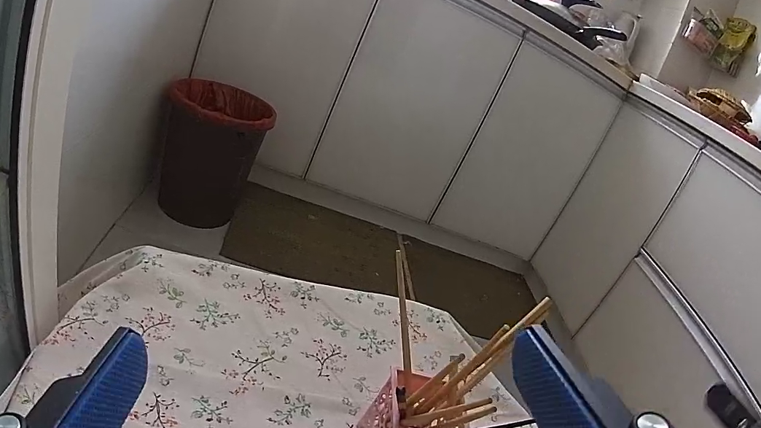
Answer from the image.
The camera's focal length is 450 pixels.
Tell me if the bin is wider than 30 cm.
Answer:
no
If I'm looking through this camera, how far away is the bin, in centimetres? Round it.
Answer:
92
